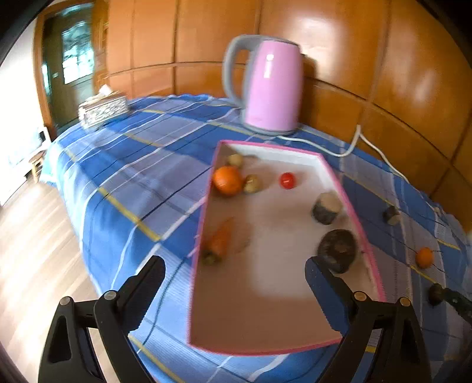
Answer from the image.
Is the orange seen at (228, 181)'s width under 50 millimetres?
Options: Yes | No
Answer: Yes
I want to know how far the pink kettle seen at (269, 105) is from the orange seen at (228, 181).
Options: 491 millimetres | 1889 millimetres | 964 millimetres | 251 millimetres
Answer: 251 millimetres
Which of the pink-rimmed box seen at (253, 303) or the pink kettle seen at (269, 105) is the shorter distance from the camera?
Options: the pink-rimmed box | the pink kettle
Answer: the pink-rimmed box
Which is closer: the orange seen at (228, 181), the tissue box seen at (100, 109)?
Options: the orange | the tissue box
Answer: the orange
